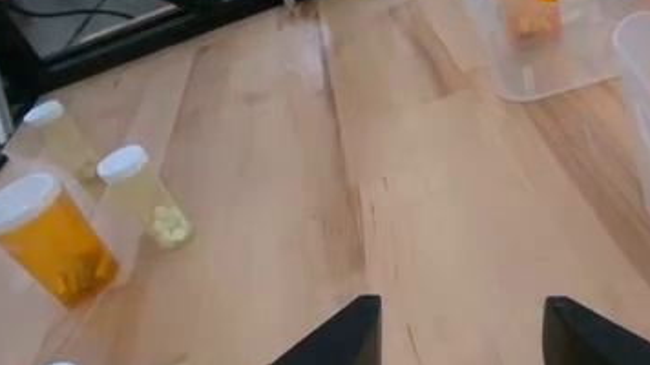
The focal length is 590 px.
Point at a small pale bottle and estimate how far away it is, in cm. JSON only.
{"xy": [139, 194], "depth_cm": 33.2}
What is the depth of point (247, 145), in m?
0.43
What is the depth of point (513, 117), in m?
0.35
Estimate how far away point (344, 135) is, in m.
0.40
